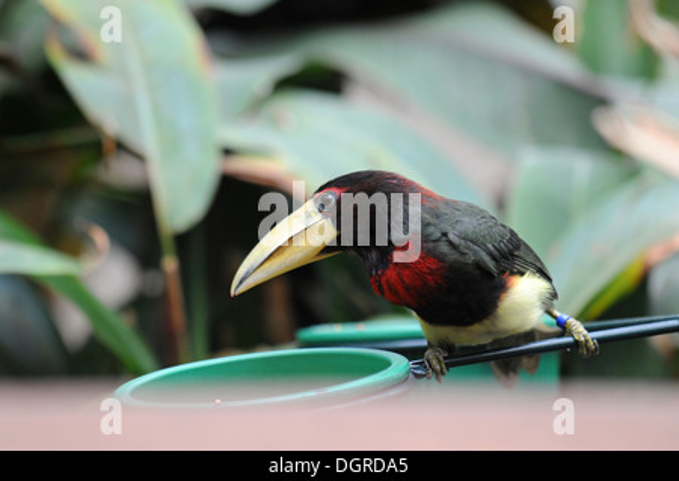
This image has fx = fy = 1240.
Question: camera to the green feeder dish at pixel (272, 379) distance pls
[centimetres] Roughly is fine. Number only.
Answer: 69

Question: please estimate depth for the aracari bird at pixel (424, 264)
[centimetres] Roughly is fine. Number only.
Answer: 65

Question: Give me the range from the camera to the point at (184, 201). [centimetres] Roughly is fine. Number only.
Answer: 91

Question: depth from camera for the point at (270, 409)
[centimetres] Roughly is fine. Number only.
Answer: 55

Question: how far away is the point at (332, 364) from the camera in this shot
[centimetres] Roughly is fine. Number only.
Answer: 70

